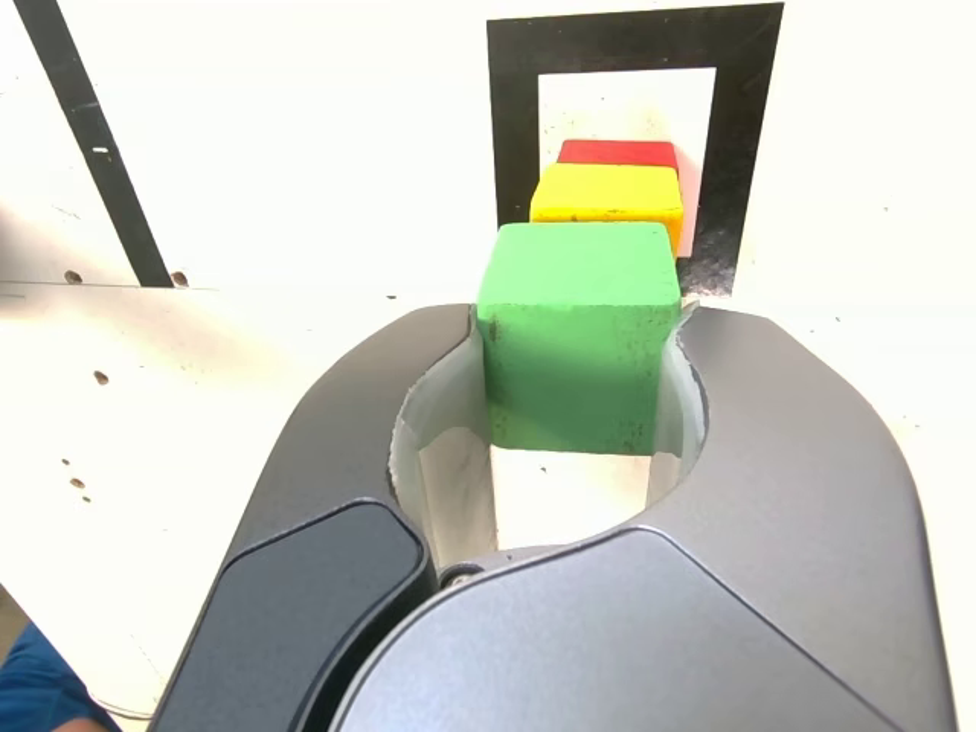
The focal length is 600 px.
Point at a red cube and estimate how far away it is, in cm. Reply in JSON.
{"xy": [616, 153], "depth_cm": 21.2}
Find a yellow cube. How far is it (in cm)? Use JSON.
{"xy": [606, 192], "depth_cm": 16.5}
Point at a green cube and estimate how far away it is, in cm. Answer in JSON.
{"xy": [578, 334], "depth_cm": 10.8}
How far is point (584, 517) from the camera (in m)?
0.338
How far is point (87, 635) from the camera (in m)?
0.558
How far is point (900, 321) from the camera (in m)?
0.240
